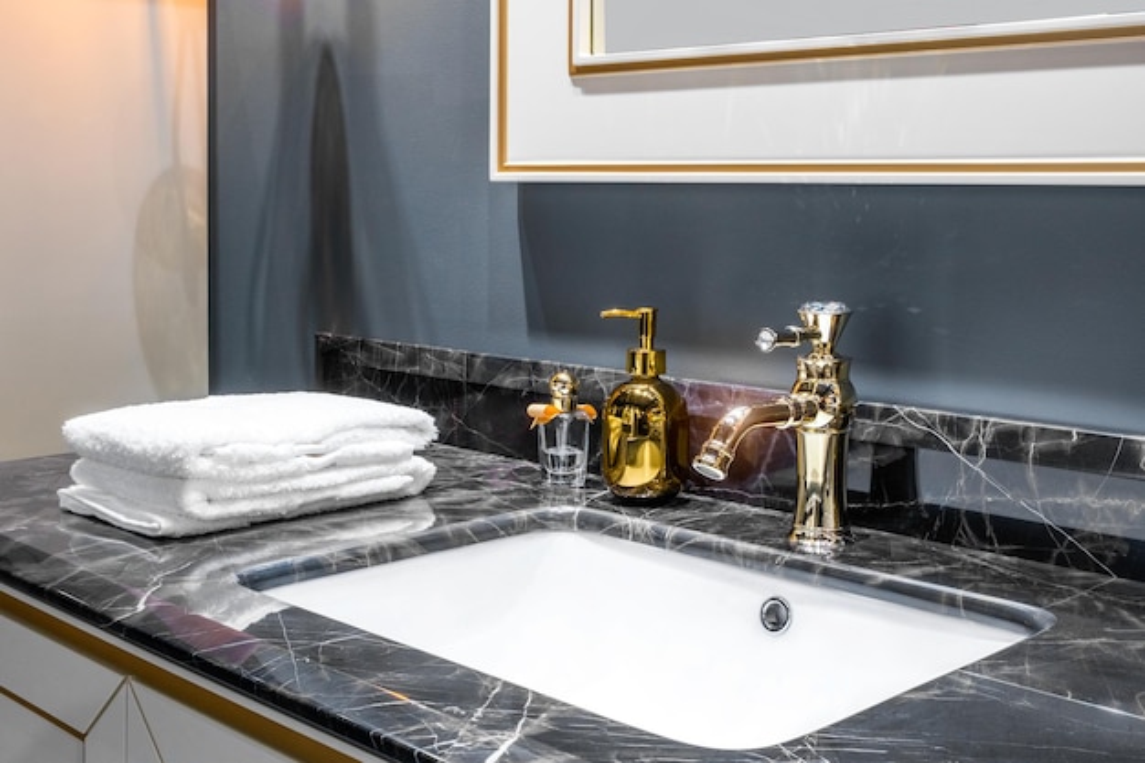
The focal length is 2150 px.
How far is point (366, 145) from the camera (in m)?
2.24
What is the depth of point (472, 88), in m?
2.11
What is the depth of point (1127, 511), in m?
1.64
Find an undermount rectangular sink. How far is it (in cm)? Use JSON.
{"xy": [659, 619], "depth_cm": 177.1}
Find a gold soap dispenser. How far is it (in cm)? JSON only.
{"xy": [644, 423], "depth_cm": 184.4}
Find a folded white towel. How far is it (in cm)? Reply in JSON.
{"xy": [246, 507], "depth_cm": 177.9}
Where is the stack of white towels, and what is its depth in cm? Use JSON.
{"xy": [242, 458], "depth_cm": 176.6}
